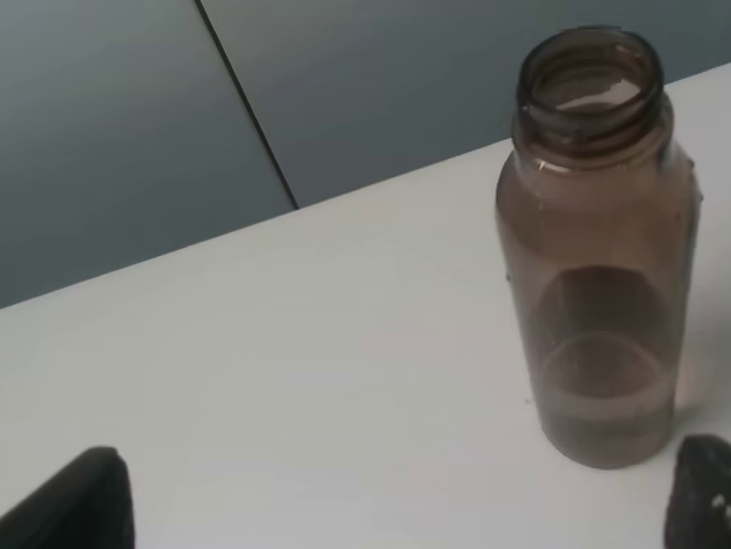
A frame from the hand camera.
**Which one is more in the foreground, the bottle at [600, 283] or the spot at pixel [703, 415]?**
The bottle at [600, 283]

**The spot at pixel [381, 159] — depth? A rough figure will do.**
Around 70 cm

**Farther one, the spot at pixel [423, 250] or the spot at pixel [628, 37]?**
The spot at pixel [423, 250]

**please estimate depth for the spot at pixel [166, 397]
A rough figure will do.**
Around 46 cm

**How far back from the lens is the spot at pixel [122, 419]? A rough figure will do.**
Around 46 cm

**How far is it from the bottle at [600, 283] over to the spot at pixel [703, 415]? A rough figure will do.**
Around 15 cm

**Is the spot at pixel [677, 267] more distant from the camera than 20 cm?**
Yes

